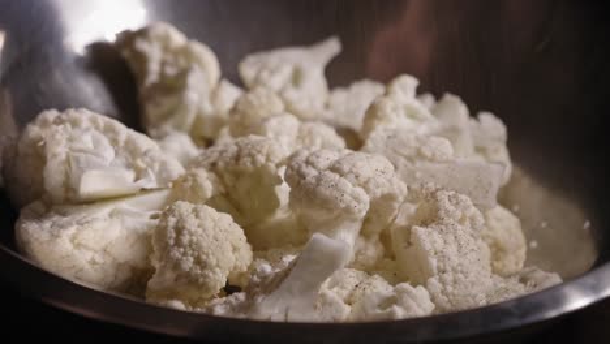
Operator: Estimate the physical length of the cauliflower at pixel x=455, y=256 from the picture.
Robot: 5.0 cm
